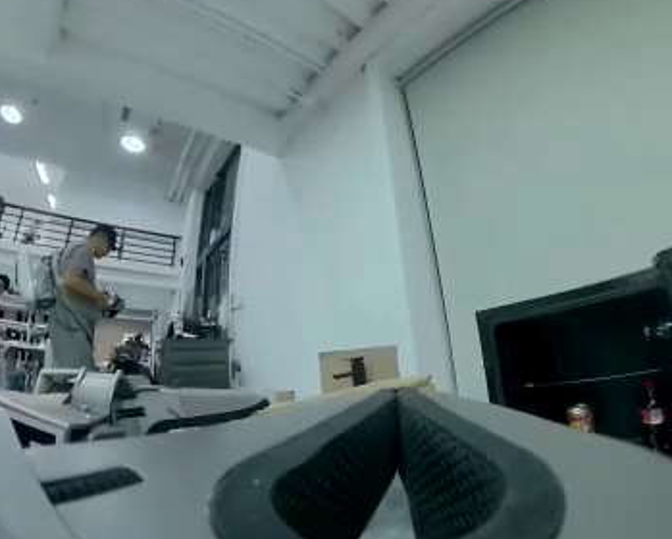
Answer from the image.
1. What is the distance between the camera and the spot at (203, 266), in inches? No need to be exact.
~212 in.
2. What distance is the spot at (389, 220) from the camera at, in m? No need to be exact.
~1.34 m.
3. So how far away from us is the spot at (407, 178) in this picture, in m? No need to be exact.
~1.43 m.
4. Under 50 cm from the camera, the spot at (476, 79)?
No.
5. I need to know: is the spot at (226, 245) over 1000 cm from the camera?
No.
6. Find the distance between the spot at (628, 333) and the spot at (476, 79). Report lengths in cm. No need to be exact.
~147 cm.
